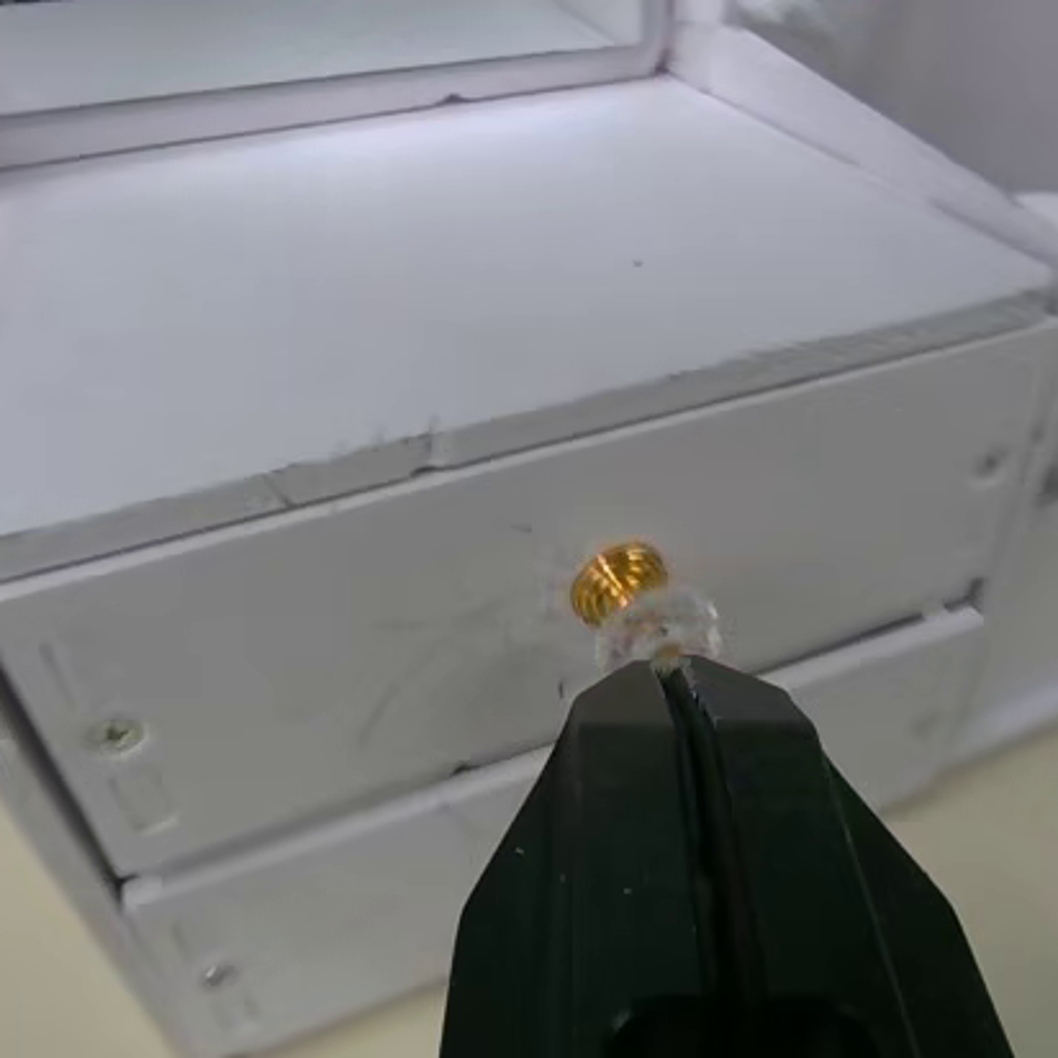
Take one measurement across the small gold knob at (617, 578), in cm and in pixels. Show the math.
Physical span ≈ 1.4 cm
Edge pixels: (574, 606), (658, 552)
Span in pixels = √((658 − 574)² + (606 − 552)²) = 100 px
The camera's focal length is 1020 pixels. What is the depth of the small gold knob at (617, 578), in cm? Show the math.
Distance = focal length × physical span / span in pixels = 1020 × 1.4 / 100 = 14.3 cm
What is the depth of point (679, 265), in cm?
15.4
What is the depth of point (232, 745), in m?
0.13
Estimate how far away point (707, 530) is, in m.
0.14
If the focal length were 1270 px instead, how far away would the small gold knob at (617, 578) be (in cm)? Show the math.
Distance = focal length × physical span / span in pixels = 1270 × 1.4 / 100 = 17.8 cm
